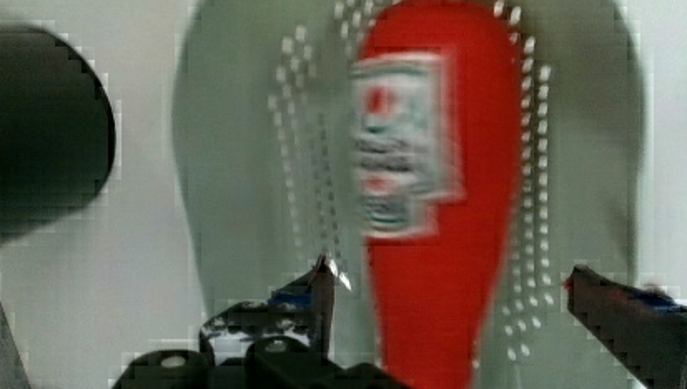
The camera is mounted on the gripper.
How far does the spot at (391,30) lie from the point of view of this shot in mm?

The camera sees the spot at (391,30) at a depth of 202 millimeters.

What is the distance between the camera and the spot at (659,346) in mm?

The camera sees the spot at (659,346) at a depth of 121 millimeters.

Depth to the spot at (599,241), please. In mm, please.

The camera is separated from the spot at (599,241) by 227 millimeters.

